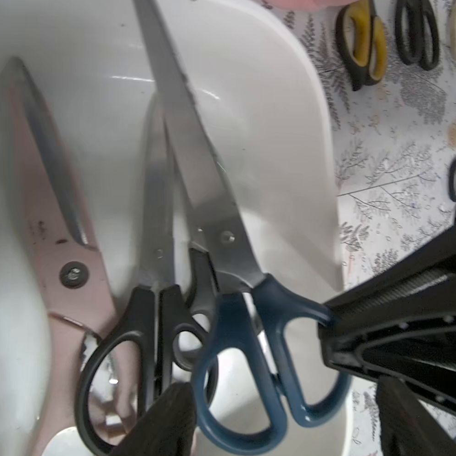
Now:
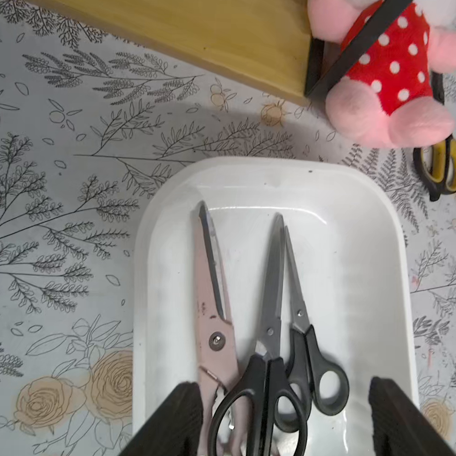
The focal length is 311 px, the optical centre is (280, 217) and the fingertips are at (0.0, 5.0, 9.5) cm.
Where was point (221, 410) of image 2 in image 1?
[94, 362]
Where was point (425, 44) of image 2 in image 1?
out of view
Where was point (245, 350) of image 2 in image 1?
[125, 282]
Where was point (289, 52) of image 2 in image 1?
out of view
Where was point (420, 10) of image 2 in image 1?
out of view
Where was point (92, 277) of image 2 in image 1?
out of view
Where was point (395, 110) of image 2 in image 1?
out of view
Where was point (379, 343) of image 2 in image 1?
[301, 253]
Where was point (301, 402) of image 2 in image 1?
[209, 334]
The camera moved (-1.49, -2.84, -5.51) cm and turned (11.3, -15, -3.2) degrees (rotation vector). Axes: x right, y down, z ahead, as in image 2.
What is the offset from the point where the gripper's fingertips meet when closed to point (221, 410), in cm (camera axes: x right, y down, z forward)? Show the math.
Match in image 1: (94, 362)
Lens distortion: small
Corrected for the turn = (94, 362) rotated by (-11.3, 15, 3.2) degrees = (169, 413)
Shift in x = 169 - 221 = -52 px
Pixels from centre = 169 - 280 = -111 px
Depth = (focal length * move right - pixels from centre * move ahead) / shift = (311 * (-1.49) - (-111) * (-5.51)) / (-52) = (-463.39 - 611.61) / (-52) = -1075 / (-52) = 20.7 cm
Right of the camera: about -4.0 cm
Down from the camera: about 12.0 cm
Offset = (right, down, depth) - fingertips = (-4.0, 12.0, 20.7) - (0.0, 5.0, 9.5) = (-4.0, 7.0, 11.2) cm
If I closed now, would that point be between the fingertips? no
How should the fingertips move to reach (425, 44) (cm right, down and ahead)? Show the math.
Match in image 1: out of view, so can't triangulate
Estimated depth: about 24.1 cm
Right of the camera: about 11.2 cm
Down from the camera: about -12.6 cm
Offset = (right, down, depth) - fingertips = (11.2, -12.6, 24.1) - (0.0, 5.0, 9.5) = (11.2, -17.6, 14.6) cm
If I closed now, would that point be between the fingertips? no
